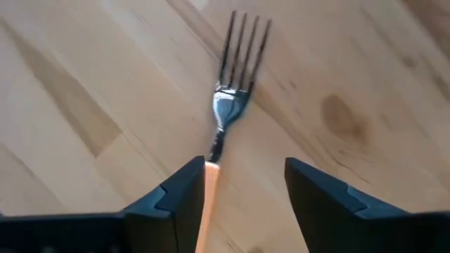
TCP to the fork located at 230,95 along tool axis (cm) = 4.8
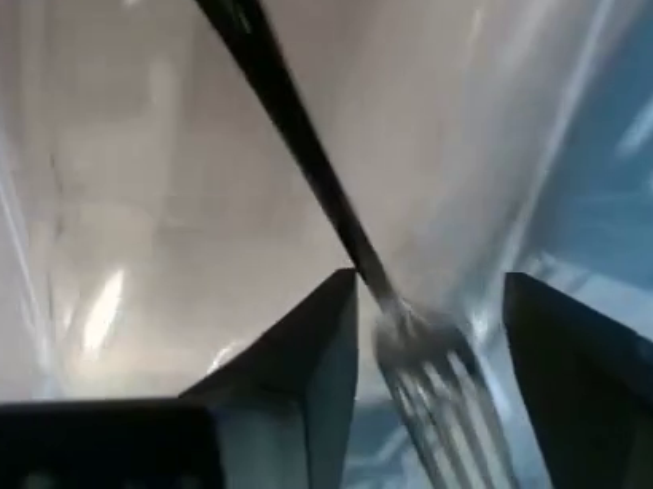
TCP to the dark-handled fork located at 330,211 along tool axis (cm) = 3.6
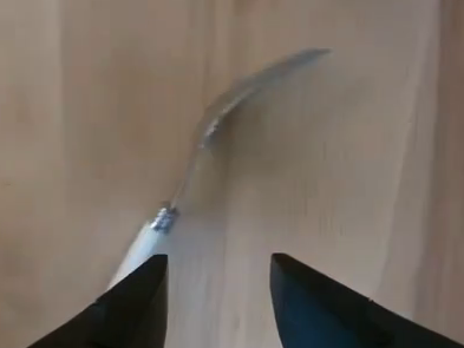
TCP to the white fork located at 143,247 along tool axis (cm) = 4.6
